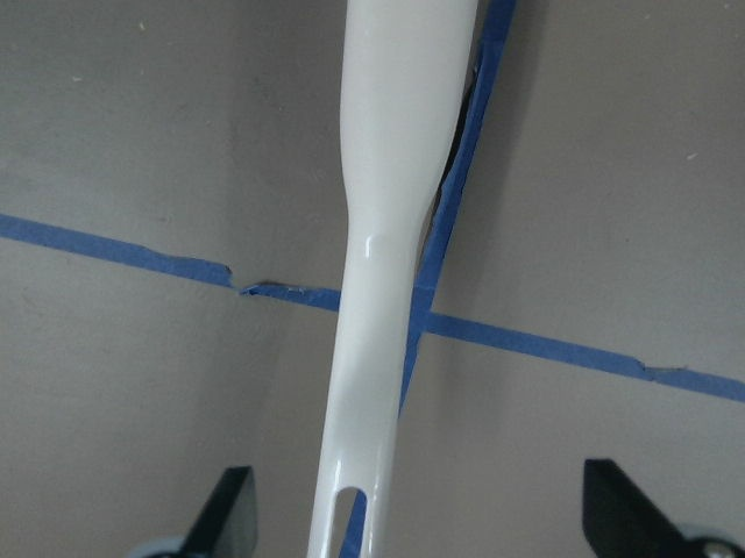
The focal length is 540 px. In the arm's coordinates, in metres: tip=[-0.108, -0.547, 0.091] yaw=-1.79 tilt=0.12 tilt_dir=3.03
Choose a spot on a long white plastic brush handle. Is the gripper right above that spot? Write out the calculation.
Long white plastic brush handle: pixel (408, 47)
Going straight down, the gripper lands at: (399, 363)
Offset right in the image ≈ 0.001 m
Offset up in the image ≈ 0.123 m
Image right, in the arm's axes = (cos(yaw), sin(yaw)) = (cos(-1.79), sin(-1.79)) = (-0.217, -0.976)
Image up, in the arm's axes = (-sin(yaw), cos(yaw)) = (0.976, -0.217)
Move = offset right * image right + offset up * image up = 0.001 * (-0.217, -0.976) + 0.123 * (0.976, -0.217) = (0.120, -0.028) m
Target = tip + move = (-0.108, -0.547) + (0.120, -0.028) = (0.012, -0.575) m
Distance to move = sqrt(0.120^2 + (-0.028)^2) = 0.123 m
Lined up (within 0.02 m)? 0.123 >= 0.02, so no
